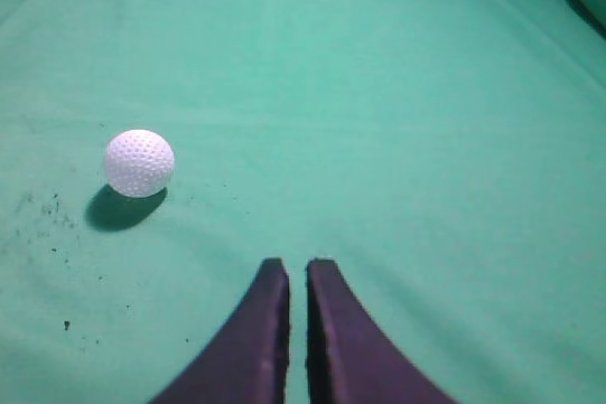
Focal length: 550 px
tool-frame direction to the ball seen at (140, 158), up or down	down
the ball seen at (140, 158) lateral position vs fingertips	3.2 in left
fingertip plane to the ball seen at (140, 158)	7.0 in
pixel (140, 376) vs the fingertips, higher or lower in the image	lower
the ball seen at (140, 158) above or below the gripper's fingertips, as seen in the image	above
